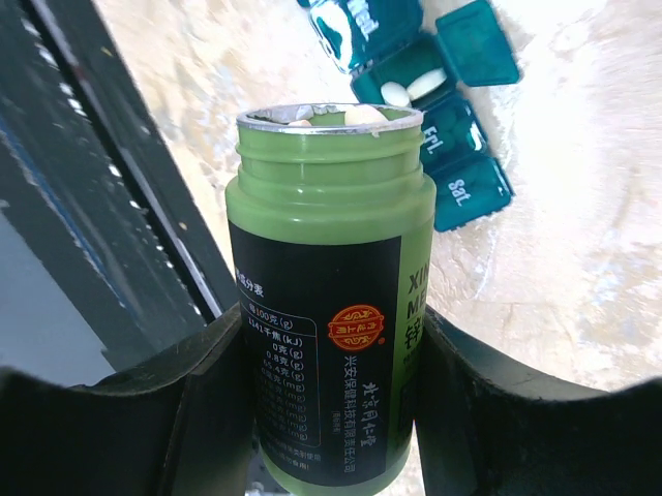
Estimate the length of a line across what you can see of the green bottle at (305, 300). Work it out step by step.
True size ≈ 4.4 cm
Opposite edges: (241, 300), (425, 300)
Size in the image = 425 - 241 = 184 px
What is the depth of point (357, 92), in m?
0.174
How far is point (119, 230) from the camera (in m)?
0.276
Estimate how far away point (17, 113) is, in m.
0.240
